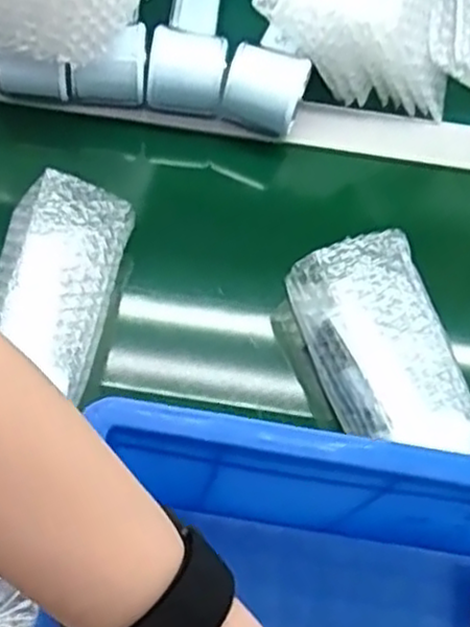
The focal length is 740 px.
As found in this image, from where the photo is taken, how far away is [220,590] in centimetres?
23.6

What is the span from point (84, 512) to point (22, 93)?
48.5 centimetres

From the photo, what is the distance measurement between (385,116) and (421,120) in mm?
31

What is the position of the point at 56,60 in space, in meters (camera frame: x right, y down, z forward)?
(-0.132, -0.179, 0.573)

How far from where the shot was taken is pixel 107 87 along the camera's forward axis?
619 mm

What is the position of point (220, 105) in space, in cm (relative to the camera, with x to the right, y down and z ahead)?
(-1.5, -15.8, 62.9)

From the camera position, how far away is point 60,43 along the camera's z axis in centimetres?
55.4

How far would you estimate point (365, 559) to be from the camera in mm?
489

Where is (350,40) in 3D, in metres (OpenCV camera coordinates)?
(0.080, -0.192, 0.603)

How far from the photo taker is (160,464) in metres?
0.40

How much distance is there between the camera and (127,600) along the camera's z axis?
8.83 inches

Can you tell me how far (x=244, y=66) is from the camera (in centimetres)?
61.8

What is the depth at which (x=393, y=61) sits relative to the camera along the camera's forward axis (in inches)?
24.52

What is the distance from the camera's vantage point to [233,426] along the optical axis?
1.229 feet
